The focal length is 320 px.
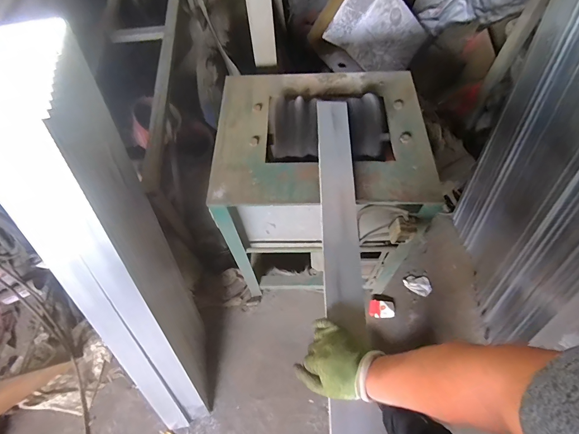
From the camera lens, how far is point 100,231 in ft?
2.30

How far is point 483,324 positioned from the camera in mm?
1334

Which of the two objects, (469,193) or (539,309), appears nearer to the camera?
(539,309)

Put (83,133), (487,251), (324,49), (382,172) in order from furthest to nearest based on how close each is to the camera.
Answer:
(324,49), (487,251), (382,172), (83,133)

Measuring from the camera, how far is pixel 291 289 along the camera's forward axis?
1.45 meters

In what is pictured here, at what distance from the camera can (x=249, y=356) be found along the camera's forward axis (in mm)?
1336

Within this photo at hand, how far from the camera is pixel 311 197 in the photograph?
31.81 inches

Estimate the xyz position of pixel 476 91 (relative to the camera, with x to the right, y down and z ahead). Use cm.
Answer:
(88.7, -59.4, 152.9)

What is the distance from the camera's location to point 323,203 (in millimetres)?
737

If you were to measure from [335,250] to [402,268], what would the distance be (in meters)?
0.90

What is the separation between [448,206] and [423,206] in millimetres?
908

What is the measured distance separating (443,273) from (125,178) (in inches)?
51.89

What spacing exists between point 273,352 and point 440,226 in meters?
0.95

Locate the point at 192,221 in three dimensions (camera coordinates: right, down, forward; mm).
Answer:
(-381, 16, 1272)

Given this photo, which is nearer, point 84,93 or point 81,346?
point 84,93

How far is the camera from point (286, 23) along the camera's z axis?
197.2 centimetres

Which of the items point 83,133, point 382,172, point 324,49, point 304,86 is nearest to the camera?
point 83,133

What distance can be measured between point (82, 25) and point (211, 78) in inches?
54.15

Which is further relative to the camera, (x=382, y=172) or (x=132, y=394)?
(x=132, y=394)

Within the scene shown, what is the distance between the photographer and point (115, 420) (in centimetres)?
121.9

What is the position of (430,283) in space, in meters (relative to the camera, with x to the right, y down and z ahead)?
(0.623, 0.295, 1.425)

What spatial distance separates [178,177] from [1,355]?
1.03 metres

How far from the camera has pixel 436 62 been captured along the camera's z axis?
1.59 m
